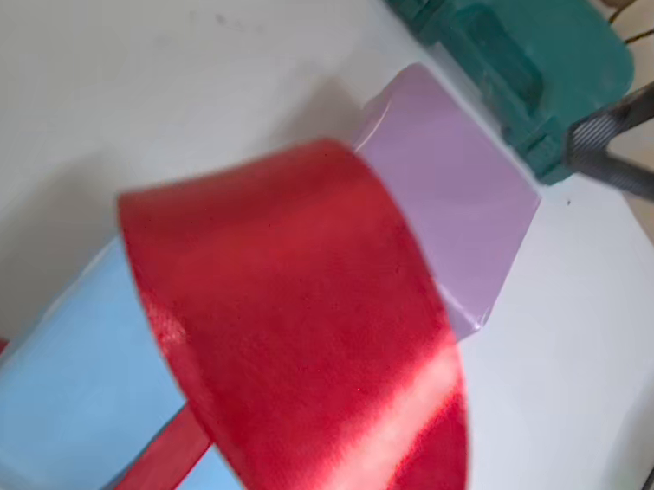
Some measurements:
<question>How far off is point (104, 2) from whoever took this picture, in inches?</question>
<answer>Approx. 16.0 inches.</answer>
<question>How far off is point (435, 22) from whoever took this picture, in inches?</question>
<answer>Approx. 20.0 inches.</answer>
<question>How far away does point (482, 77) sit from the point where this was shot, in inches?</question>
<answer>Approx. 20.2 inches.</answer>
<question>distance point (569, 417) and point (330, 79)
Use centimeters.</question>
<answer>Approx. 32.4 centimeters.</answer>
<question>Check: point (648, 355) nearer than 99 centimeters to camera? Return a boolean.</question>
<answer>True</answer>
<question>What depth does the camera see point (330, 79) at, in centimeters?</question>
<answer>Approx. 47.0 centimeters.</answer>
